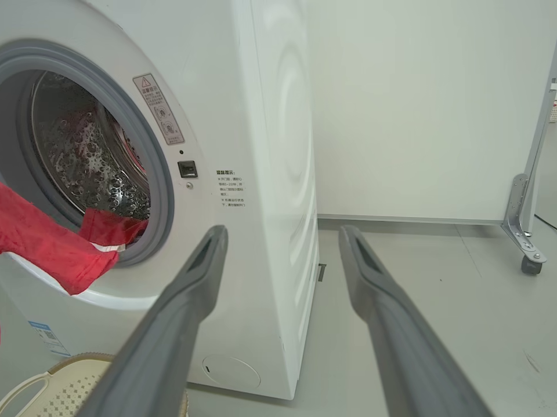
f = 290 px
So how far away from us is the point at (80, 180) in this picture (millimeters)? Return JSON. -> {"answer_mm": 529}
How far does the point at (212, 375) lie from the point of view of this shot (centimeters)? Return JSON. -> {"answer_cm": 51.3}
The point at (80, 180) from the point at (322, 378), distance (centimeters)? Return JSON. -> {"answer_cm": 61.9}
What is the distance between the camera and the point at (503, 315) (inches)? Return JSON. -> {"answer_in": 25.9}
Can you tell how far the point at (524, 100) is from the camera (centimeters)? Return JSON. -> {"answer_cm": 75.0}
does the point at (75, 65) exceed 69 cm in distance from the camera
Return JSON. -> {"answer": false}
